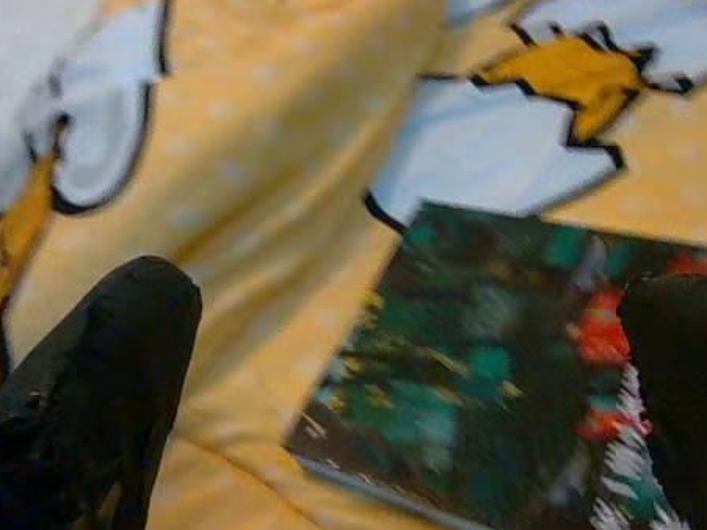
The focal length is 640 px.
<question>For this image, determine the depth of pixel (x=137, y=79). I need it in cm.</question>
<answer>31.7 centimeters.</answer>
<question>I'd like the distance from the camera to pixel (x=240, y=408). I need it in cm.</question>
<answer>26.9 centimeters.</answer>
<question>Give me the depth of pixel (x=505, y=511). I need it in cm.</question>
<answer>21.3 centimeters.</answer>
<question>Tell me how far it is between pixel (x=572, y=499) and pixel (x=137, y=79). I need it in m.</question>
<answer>0.271 meters.</answer>
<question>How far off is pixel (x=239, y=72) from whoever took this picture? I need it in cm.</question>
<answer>30.4 centimeters.</answer>
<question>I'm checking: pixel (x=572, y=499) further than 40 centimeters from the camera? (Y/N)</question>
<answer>N.</answer>
